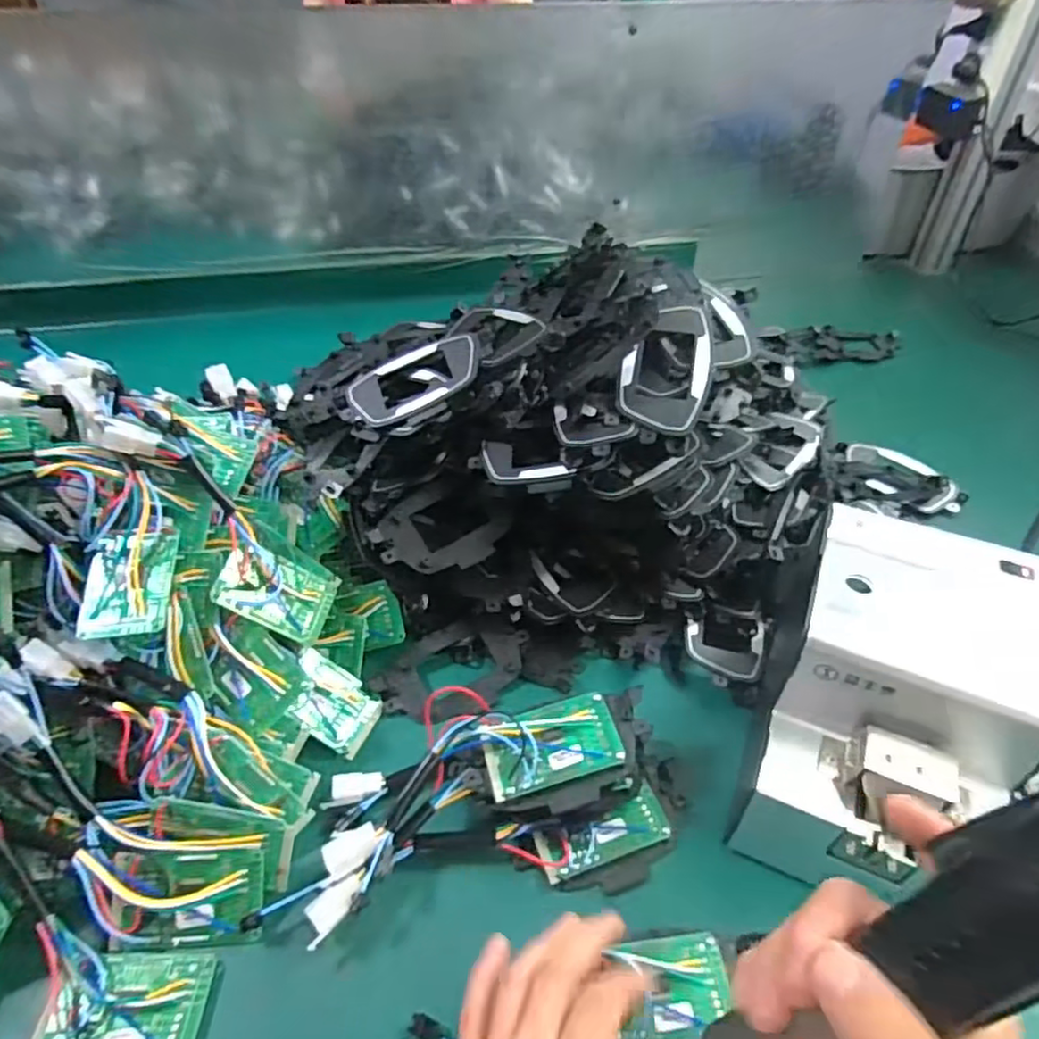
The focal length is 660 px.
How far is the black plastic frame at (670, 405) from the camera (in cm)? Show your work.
Edge pixels: (668, 307), (668, 435)
Actual size ≈ 8.7 cm
Size in the image = 435 - 307 = 128 px
Distance from the camera = focal length * actual size / size in the image = 660 * 8.7 / 128 = 44.9 cm
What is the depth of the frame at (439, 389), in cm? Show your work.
Edge pixels: (352, 412), (477, 352)
Actual size ≈ 10.2 cm
Size in the image = sqrt((477 - 352)^2 + (412 - 352)^2) = 139 px
Distance from the camera = focal length * actual size / size in the image = 660 * 10.2 / 139 = 48.4 cm
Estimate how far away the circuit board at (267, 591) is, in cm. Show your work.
Edge pixels: (224, 561), (330, 612)
Actual size ≈ 8.0 cm
Size in the image = sqrt((330 - 224)^2 + (612 - 561)^2) = 118 px
Distance from the camera = focal length * actual size / size in the image = 660 * 8.0 / 118 = 44.7 cm
